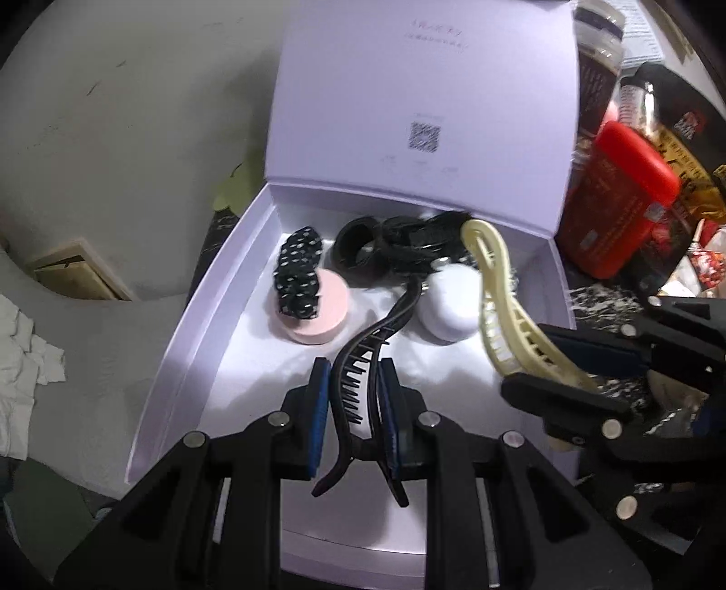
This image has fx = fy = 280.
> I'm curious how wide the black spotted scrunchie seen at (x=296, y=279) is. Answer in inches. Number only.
0.9
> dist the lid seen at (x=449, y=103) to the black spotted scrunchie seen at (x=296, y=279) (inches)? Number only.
6.0
